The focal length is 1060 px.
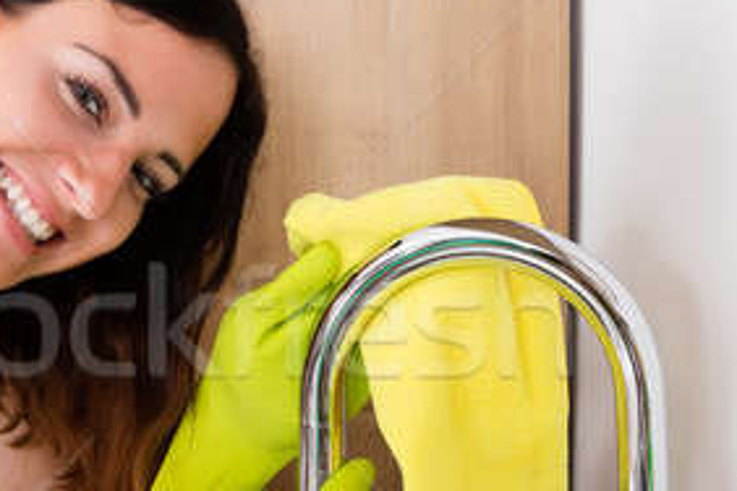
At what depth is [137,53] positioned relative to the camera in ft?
2.44

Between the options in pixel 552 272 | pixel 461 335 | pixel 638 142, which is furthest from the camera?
pixel 638 142

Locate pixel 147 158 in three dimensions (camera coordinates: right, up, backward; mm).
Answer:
(-158, 63, -753)

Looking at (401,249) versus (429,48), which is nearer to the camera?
(401,249)

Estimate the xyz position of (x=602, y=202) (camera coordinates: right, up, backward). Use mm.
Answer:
(199, 36, -968)

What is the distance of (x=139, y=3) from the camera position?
2.48 ft

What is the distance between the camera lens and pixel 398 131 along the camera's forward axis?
39.5 inches

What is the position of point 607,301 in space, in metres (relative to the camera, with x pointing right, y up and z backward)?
(0.11, -0.03, -0.53)

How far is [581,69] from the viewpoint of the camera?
1020mm

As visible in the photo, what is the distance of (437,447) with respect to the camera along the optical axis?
2.17 feet

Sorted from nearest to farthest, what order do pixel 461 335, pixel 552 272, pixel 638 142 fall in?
1. pixel 552 272
2. pixel 461 335
3. pixel 638 142

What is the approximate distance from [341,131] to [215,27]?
225 millimetres

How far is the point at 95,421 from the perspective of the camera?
0.96 metres

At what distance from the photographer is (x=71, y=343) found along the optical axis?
987mm

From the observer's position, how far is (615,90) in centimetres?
94

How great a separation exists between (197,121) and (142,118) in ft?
0.18

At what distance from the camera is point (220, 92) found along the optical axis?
0.81m

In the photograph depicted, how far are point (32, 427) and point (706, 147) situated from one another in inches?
23.3

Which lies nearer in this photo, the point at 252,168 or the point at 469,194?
the point at 469,194

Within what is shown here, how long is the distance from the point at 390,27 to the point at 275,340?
0.36m

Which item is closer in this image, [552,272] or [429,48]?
[552,272]

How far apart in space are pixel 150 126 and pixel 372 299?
28cm

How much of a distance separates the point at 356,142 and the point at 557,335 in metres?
0.36
